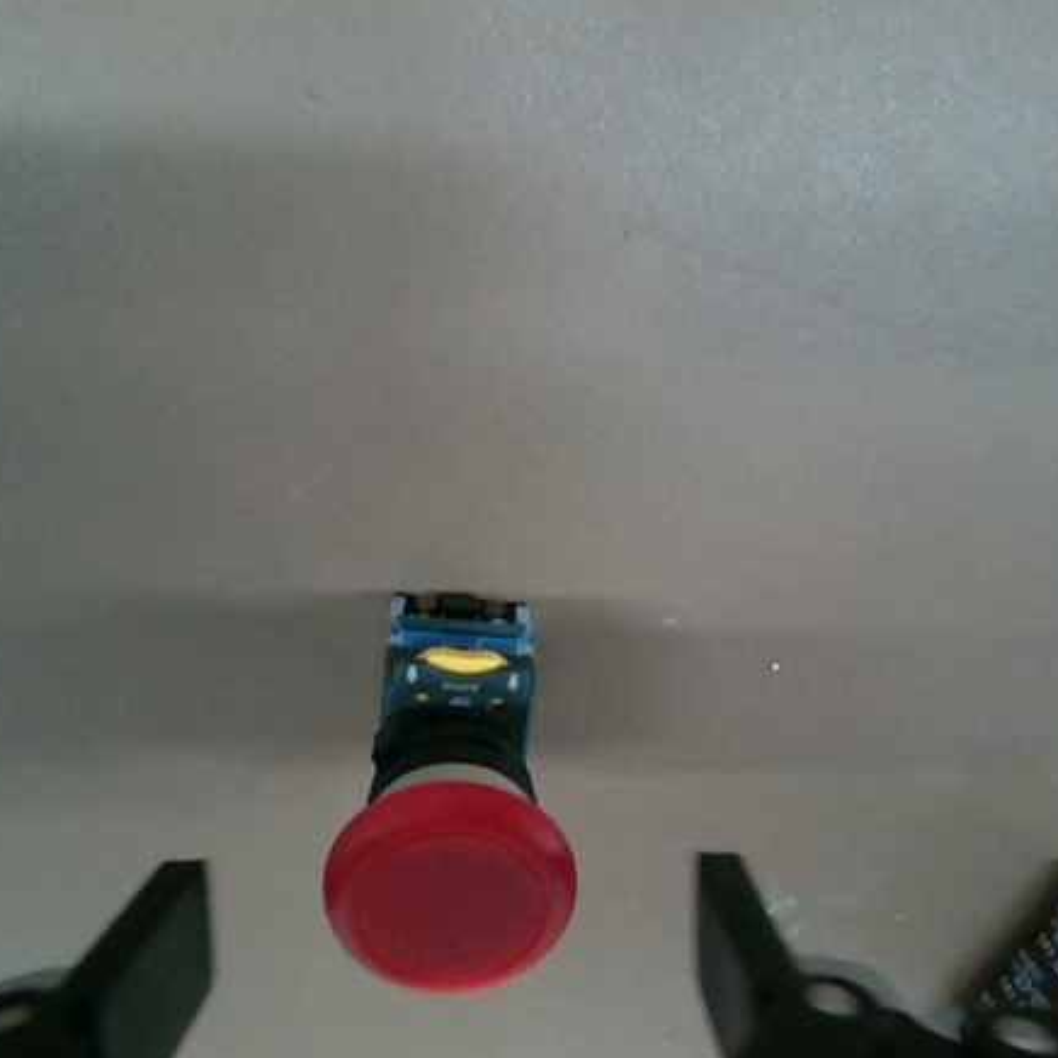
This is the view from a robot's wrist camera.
the red button at 450,879 grasp width (millimeters): 37
estimated depth of the red button at 450,879 (millimeters): 137
the red button at 450,879 / the yellow button at 462,661 distance (millimeters): 42
